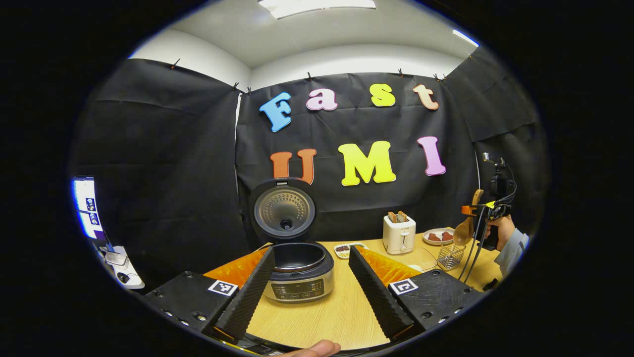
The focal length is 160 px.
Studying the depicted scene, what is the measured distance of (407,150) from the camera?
0.836m

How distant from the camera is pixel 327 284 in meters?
0.309

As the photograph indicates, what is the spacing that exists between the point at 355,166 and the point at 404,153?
326 millimetres

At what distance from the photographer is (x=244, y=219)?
1.037 meters

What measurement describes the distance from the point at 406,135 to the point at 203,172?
1.298 m

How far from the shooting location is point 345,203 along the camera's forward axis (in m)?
0.917

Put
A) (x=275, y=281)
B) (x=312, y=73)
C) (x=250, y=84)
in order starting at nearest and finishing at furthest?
(x=275, y=281) < (x=312, y=73) < (x=250, y=84)

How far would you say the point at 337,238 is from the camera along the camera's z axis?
0.910 meters

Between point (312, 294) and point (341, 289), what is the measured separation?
0.392ft

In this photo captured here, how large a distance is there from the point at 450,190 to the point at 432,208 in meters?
0.178

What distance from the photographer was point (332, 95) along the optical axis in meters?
0.971

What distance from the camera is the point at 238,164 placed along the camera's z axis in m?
1.034

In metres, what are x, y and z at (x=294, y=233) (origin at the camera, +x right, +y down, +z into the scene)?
(-0.068, 0.196, 0.493)

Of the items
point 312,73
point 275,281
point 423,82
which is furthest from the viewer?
point 312,73

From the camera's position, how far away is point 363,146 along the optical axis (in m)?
0.923

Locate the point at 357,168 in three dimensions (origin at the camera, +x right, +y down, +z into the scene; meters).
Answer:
(0.250, -0.085, 0.921)

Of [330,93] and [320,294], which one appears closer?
[320,294]

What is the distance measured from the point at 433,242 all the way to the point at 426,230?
29.2 centimetres

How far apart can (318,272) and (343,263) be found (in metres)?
0.291

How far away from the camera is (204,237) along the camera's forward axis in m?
0.758

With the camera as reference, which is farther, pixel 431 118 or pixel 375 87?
pixel 375 87

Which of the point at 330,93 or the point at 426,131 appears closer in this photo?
the point at 426,131

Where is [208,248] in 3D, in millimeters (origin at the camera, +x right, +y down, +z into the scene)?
(-687, 494, 759)
